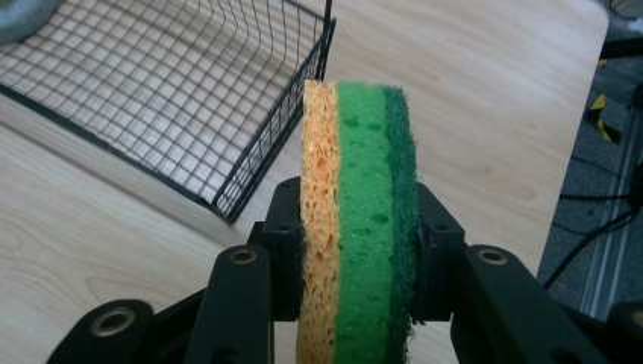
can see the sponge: yes
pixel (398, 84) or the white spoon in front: no white spoon visible
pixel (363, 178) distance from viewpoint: 7.4 cm
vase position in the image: not in this picture
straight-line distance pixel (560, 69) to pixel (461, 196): 17.9 cm
